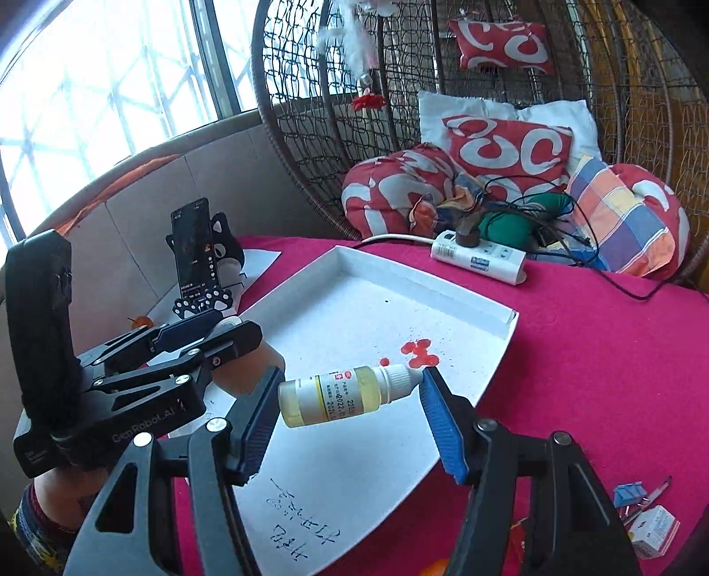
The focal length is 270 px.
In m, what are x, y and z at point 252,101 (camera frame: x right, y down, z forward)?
(-0.304, -0.611, 0.640)

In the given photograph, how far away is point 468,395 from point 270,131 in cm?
52.2

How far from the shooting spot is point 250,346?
160 mm

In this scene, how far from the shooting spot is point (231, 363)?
5.97 inches

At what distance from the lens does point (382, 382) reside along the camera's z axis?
0.347 feet

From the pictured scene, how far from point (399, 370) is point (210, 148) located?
0.626 m

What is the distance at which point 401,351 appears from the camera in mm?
273

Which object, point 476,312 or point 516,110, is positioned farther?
point 516,110

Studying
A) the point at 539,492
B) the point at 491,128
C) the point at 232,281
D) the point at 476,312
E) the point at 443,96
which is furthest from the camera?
the point at 443,96

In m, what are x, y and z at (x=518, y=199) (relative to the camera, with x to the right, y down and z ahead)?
(0.426, -0.256, 0.567)

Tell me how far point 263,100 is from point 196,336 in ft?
1.534

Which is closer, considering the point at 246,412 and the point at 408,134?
the point at 246,412

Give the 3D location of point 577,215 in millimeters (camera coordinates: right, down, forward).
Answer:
(475, -177, 405)

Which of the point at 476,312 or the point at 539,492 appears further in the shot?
the point at 476,312

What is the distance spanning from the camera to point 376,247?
430 millimetres

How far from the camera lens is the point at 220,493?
0.046 m

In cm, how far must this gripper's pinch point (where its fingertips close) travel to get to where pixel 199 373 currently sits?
7.6

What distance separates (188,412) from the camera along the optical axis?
9.7 centimetres

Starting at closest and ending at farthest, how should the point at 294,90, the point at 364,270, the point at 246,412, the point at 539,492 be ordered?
1. the point at 539,492
2. the point at 246,412
3. the point at 364,270
4. the point at 294,90

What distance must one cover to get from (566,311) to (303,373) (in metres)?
0.315

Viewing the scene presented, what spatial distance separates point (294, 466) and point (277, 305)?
199 millimetres

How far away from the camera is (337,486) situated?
0.600ft

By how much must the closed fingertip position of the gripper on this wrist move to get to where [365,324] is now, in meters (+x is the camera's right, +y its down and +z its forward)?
(0.016, -0.009, 0.184)

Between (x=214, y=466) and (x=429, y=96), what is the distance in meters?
0.942

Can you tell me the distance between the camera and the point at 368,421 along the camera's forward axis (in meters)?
0.223

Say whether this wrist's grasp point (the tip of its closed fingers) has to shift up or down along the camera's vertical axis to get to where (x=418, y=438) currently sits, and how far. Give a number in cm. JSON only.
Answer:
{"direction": "down", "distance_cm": 7.9}

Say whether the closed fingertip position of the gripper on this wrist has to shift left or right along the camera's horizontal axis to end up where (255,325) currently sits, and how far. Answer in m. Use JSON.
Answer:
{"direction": "left", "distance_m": 0.060}
